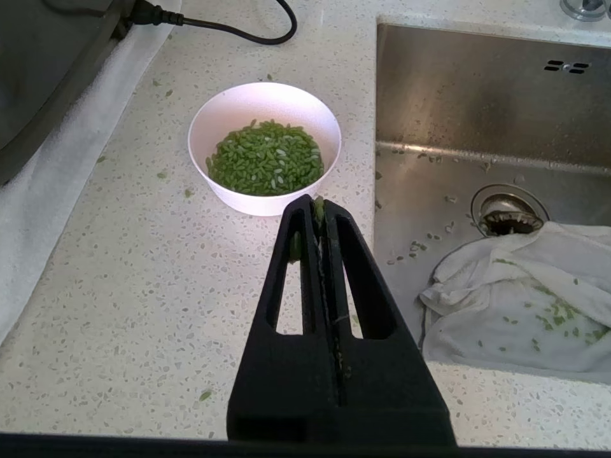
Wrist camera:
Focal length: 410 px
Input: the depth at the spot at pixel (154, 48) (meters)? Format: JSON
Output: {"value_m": 0.451}
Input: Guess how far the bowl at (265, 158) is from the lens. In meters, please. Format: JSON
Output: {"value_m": 0.369}
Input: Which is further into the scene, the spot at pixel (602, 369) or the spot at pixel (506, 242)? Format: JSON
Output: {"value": "spot at pixel (506, 242)"}
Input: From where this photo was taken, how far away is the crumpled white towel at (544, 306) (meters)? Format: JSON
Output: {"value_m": 0.531}
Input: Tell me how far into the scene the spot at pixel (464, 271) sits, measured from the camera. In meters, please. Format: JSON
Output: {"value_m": 0.553}
